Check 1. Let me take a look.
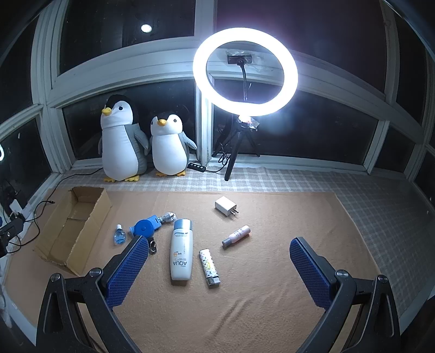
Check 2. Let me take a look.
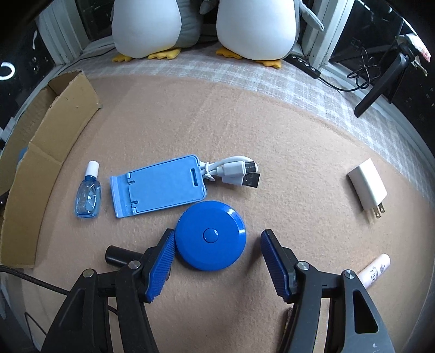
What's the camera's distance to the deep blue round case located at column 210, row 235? Maybe 10.8 centimeters.
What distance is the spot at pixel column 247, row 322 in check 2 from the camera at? Looks like 10.1 centimeters.
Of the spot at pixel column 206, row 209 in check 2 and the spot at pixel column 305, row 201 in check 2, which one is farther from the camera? The spot at pixel column 305, row 201 in check 2, it's more distant.
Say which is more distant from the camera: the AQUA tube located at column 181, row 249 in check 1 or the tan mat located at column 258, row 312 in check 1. The AQUA tube is the farther one.
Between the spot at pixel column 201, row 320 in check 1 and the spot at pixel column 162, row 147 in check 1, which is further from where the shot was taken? The more distant is the spot at pixel column 162, row 147 in check 1.
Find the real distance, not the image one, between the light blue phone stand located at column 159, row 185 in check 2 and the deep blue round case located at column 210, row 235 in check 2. Just about 5.4 centimeters.
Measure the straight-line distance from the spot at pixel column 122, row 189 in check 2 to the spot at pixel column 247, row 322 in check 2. Around 14.9 centimeters.
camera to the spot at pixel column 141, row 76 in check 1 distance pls Around 39.9 centimeters.
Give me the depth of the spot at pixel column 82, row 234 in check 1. 27.9 centimeters.
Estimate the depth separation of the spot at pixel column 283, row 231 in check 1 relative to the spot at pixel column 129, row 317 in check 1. 18.0 centimeters, approximately.
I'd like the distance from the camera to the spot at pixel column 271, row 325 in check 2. I'd estimate 9.9 centimeters.
